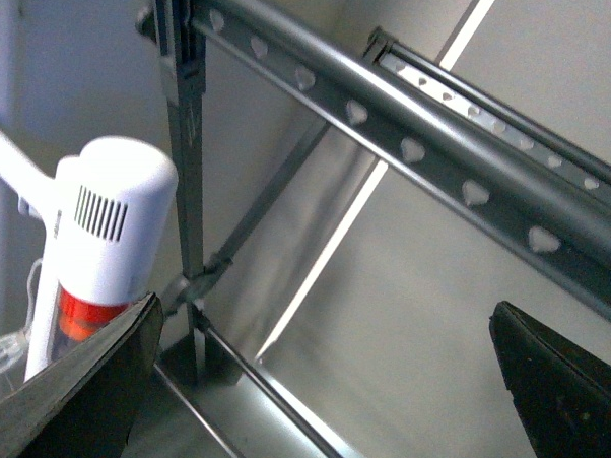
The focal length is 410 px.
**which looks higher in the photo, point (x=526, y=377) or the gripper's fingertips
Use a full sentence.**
The gripper's fingertips are higher in the photo.

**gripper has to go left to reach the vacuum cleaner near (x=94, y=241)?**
Yes

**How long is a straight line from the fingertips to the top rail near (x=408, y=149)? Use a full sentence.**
The Euclidean distance from the gripper fingertips to the top rail near (x=408, y=149) is 23.5 centimetres.

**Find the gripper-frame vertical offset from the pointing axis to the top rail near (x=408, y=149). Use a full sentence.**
The up/down offset of the top rail near (x=408, y=149) from the tool axis, in the end effector's frame, is 3.0 centimetres down.

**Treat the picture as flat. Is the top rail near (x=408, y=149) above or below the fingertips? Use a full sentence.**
The top rail near (x=408, y=149) appears above the fingertips in the picture.

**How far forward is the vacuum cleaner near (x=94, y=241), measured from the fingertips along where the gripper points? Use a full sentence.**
The axial distance from the jaws to the vacuum cleaner near (x=94, y=241) is 27.7 centimetres.

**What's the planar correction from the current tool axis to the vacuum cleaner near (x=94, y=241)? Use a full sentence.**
To line the gripper up with the vacuum cleaner near (x=94, y=241) in its own frame, it should move 20.6 centimetres to the left and 14.5 centimetres down.

